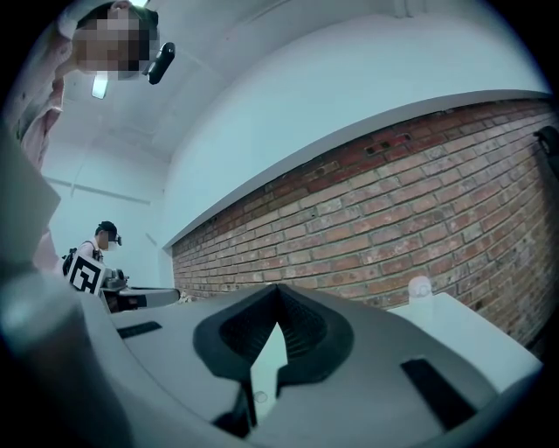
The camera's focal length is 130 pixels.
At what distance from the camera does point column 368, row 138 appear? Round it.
Looks like 19 inches.
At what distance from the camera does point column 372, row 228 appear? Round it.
Looks like 17 inches.
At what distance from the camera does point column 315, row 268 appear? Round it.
Looks like 21 inches.
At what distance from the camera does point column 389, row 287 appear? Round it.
Looks like 14 inches.
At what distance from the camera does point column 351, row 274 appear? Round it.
Looks like 18 inches.
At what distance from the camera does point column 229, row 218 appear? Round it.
Looks like 35 inches.
